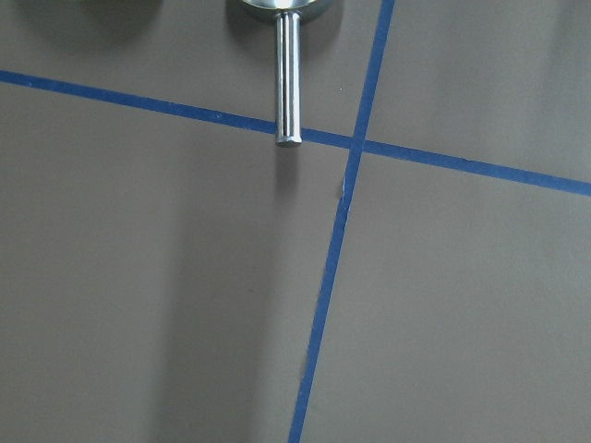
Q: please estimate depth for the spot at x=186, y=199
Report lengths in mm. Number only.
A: 363
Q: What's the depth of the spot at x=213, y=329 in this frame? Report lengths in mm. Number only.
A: 366
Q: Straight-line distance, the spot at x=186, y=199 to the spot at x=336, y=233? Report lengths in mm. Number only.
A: 131
